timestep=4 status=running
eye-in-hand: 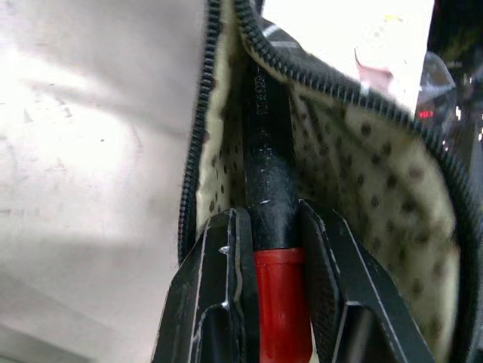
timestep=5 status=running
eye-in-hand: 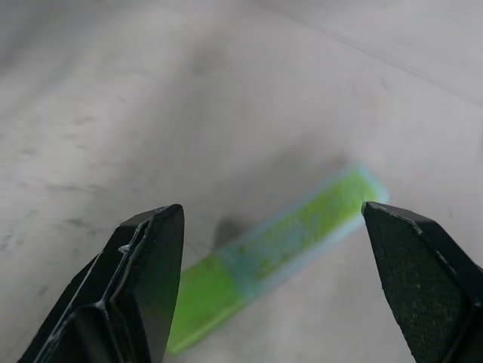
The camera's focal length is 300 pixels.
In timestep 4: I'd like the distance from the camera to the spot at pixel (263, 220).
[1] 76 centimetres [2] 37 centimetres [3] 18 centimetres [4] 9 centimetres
4

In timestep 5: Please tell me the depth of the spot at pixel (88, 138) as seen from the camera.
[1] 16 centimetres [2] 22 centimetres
1

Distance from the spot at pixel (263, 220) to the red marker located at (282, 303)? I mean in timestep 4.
2 centimetres

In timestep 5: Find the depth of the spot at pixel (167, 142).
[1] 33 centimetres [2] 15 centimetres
2

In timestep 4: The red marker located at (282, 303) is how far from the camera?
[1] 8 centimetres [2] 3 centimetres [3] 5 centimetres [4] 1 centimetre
1

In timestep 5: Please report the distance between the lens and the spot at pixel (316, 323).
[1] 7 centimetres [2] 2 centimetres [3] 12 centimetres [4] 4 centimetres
3

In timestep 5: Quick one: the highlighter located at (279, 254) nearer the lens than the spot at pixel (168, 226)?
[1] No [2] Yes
1

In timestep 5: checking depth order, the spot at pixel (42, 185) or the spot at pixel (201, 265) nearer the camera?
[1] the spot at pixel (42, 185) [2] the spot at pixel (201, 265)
2

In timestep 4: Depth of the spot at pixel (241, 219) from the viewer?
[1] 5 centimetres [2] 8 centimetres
2

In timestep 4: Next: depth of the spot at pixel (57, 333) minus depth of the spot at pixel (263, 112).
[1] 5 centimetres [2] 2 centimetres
1

